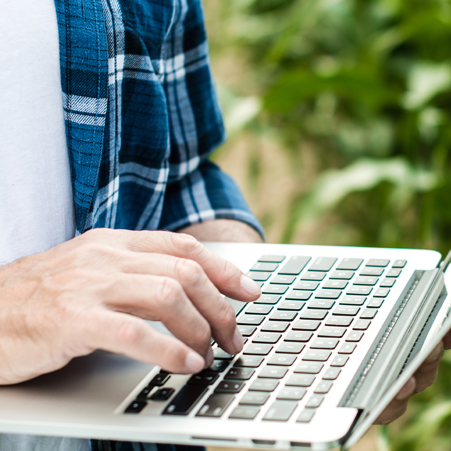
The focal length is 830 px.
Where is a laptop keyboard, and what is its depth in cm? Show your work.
Location: (286, 340)
Endpoints: (128, 413), (401, 259)
Size in pixels = sqrt((401 - 128)^2 + (413 - 259)^2) = 313 px
Real size: about 18.7 cm
Depth = focal length * real size / size in pixels = 830 * 18.7 / 313 = 49.6 cm
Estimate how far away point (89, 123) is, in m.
0.510
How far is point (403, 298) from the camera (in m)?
0.521
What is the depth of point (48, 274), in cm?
42.2
